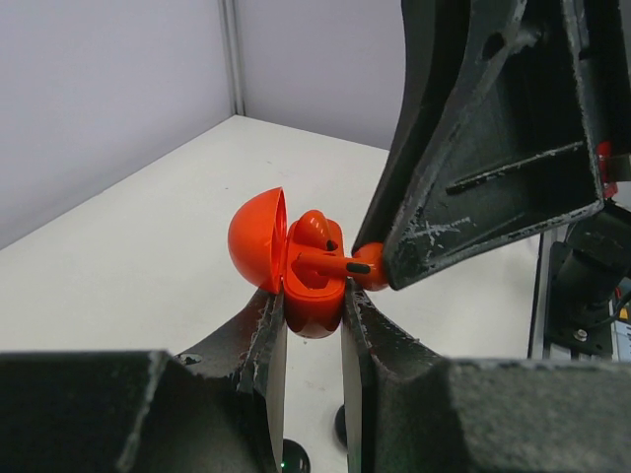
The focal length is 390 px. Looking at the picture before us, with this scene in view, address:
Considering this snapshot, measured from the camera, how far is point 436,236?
0.124 metres

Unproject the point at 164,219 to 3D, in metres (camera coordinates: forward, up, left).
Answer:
(0.619, 0.034, 0.244)

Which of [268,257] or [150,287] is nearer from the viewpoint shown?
[268,257]

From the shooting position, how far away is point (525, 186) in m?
0.134

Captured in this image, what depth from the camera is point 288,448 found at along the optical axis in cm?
33.8

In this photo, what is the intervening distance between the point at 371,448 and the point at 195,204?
2.071 feet

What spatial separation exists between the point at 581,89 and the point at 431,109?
0.047 m

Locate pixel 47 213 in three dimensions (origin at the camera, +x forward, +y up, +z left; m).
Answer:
(0.629, 0.044, 0.441)

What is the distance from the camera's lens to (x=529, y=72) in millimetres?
127

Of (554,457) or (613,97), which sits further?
(613,97)

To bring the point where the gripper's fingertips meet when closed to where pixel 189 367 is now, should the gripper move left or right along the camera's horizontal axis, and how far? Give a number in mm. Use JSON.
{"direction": "left", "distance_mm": 22}

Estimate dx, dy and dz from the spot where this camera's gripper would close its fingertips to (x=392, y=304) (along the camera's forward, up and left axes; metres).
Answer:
(0.343, -0.063, -0.098)

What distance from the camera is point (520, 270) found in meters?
0.543

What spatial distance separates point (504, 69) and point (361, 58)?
2.361ft

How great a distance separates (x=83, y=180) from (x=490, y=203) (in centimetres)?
71.6

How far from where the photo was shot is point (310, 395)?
39.6 centimetres

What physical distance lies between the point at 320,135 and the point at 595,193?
2.535ft

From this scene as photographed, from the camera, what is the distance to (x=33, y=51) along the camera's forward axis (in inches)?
21.45

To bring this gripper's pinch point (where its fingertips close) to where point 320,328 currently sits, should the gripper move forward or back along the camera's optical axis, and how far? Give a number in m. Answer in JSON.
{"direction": "back", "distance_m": 0.025}

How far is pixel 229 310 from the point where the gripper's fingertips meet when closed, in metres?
0.354

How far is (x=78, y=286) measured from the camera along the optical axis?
1.660 ft

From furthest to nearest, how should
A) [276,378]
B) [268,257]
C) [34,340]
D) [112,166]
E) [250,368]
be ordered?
[112,166] > [34,340] > [268,257] > [276,378] > [250,368]

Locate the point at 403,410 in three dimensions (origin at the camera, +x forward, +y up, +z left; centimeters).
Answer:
(4.6, -2.0, -1.0)

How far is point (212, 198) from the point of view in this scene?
666 millimetres

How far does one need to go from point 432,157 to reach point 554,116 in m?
0.045

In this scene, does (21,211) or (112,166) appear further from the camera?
(112,166)

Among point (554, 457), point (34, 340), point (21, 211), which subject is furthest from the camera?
point (21, 211)
